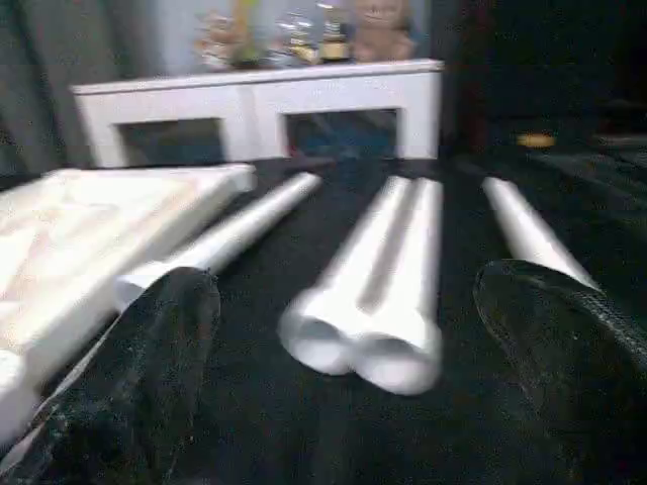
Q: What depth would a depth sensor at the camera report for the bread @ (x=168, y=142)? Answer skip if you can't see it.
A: skip
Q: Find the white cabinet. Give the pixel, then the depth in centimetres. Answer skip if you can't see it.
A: (x=262, y=110), 87.4 centimetres
